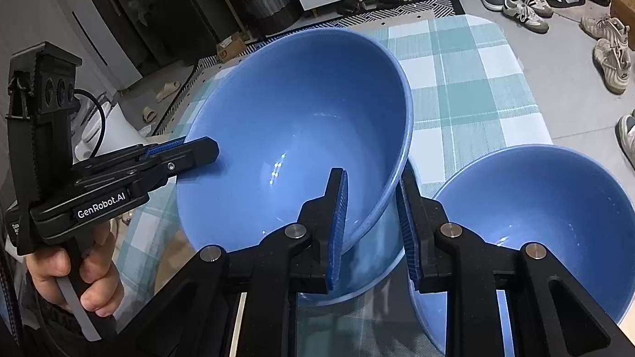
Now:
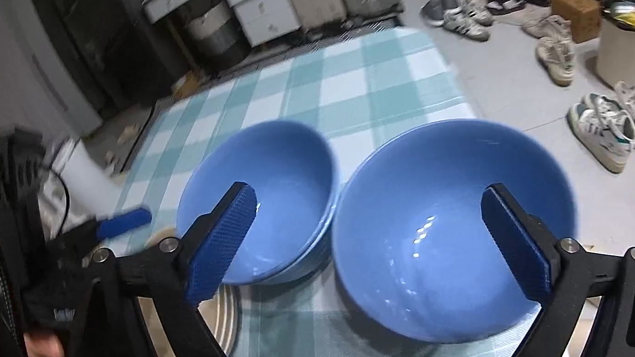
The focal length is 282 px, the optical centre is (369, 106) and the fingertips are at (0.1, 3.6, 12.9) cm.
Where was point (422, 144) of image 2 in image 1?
[508, 167]
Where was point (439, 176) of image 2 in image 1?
[520, 198]
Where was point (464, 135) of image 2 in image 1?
[550, 166]
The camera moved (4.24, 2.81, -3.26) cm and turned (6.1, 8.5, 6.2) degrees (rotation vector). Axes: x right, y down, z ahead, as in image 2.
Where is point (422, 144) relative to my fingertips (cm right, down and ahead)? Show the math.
Same point in image 1: (508, 167)
Lens distortion: too large to triangulate
Depth by eye ≈ 25.6 cm
Right of the camera = (x − centre x) × depth ÷ focal length = (422 − 369) × 25.6 ÷ 282 = 4.8 cm
Down from the camera = (y − centre y) × depth ÷ focal length = (144 − 106) × 25.6 ÷ 282 = 3.4 cm
From the fingertips = (right, down, depth) − fingertips = (4.8, 3.4, 25.6) − (0.1, 3.6, 12.9) = (4.7, -0.2, 12.7) cm
Between the fingers? no
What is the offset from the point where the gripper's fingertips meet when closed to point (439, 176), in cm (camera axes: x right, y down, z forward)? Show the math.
Same point in image 1: (520, 198)
Lens distortion: too large to triangulate
Depth by eye ≈ 26.2 cm
Right of the camera ≈ 6.8 cm
Down from the camera ≈ 6.8 cm
From the fingertips = (right, down, depth) − fingertips = (6.8, 6.8, 26.2) − (0.1, 3.6, 12.9) = (6.7, 3.2, 13.3) cm
Between the fingers? no
